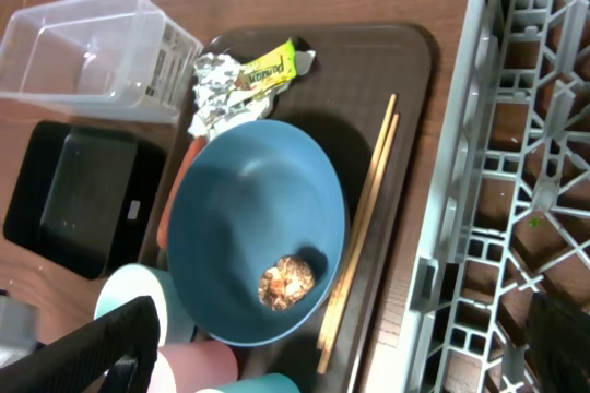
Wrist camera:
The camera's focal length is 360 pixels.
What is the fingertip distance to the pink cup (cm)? Around 27.6 centimetres, I'd say.
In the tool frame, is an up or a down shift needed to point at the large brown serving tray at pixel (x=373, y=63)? It's up.
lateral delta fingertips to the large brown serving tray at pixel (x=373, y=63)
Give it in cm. From here, 2.4 centimetres right.
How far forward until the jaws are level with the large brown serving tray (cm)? Approx. 29.9 centimetres.
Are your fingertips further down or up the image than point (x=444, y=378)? The fingertips are further up in the image.
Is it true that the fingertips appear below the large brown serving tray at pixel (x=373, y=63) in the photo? Yes.
